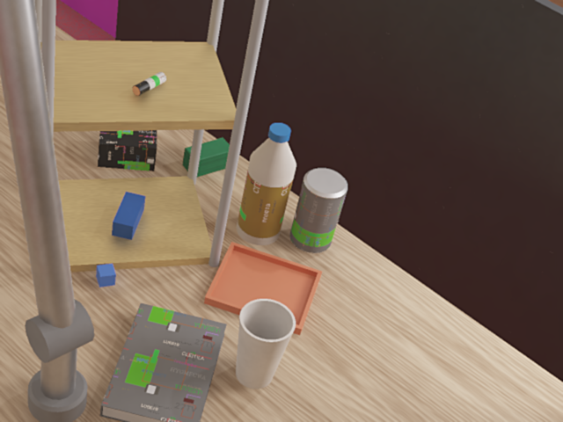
[request] distance camera the spot at <35, 19>
1: 0.55m 2: 1.41m 3: 0.88m
[reply] 3
[request] Say whether the block seen at <128, 215> is located less than 1m from the camera that shot this.
1: Yes 2: No
[reply] 2
[request] Can you tell how far the bottle seen at <266, 188> is from the camera?
1: 2.09m 2: 1.36m
[reply] 2
[request] How far is the cup seen at <259, 351> from me, looking through this camera?
1: 0.11m 2: 0.24m 3: 1.17m 4: 0.53m
[reply] 3
[request] Please tell me the depth of the spot at <71, 231> as seen from the camera.
1: 0.70m 2: 1.36m 3: 5.22m 4: 2.67m
[reply] 2
[request] I'd like the distance from the camera to the book seen at <164, 367>.
1: 0.68m 2: 1.20m
[reply] 2
